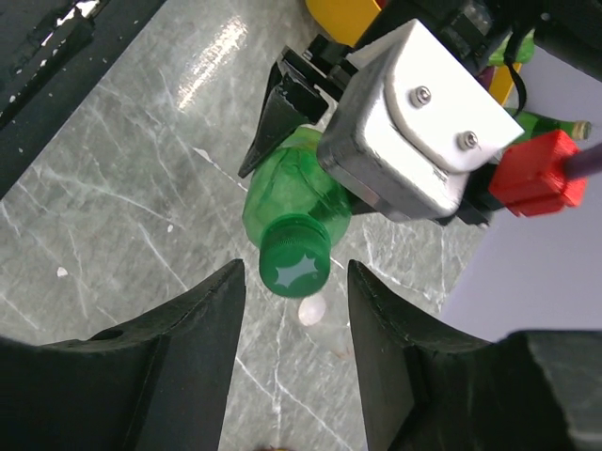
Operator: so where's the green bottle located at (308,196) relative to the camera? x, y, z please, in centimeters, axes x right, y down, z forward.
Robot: (0.0, -1.4, 19.6)
